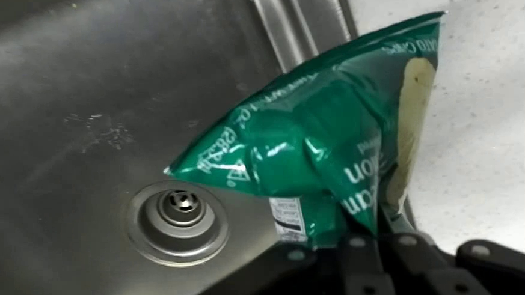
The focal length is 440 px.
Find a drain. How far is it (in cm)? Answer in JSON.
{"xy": [175, 214], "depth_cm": 52.0}
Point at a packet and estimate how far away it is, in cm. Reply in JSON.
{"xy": [304, 147], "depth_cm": 12.5}
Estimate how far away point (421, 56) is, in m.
0.144
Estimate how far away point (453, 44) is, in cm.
27.5
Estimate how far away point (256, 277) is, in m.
0.109
